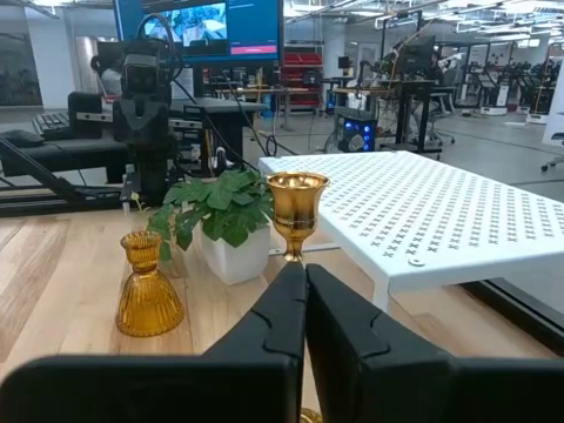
Compute the distance along the gripper's forward axis from the finger tips to the ribbed amber holder @ (x=152, y=310). About 227 millimeters.
Is the brass cup @ (x=297, y=187) positioned less than 200 millimeters from the arm's fingertips? Yes or no? Yes.
up/down in my cam frame to face the ribbed amber holder @ (x=152, y=310) Down.
Is the gripper more to the left than the ribbed amber holder @ (x=152, y=310) is? Yes or no? No.
